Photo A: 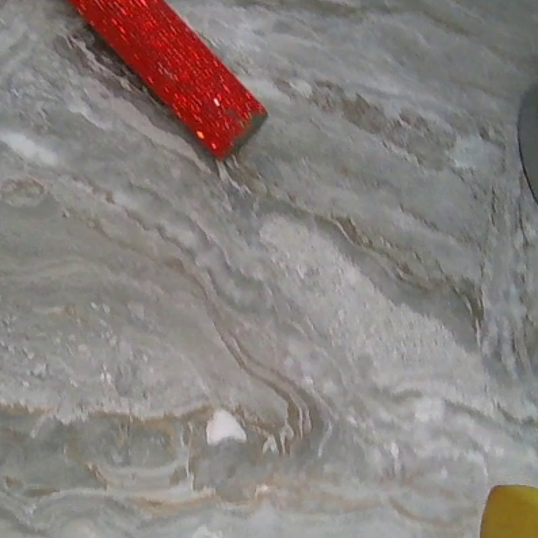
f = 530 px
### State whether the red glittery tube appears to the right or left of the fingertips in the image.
left

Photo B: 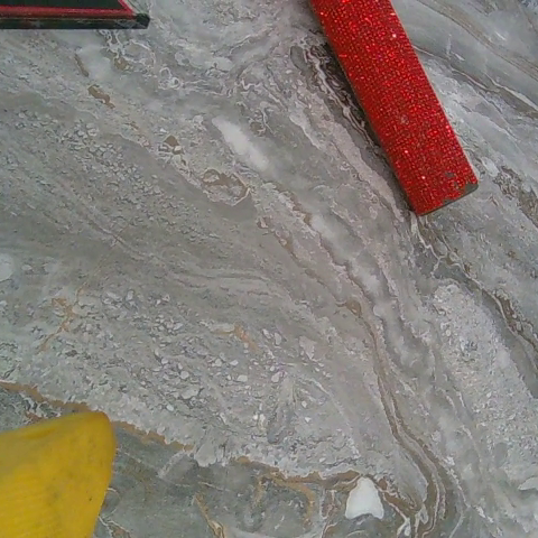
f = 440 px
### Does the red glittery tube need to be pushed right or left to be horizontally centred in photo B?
left

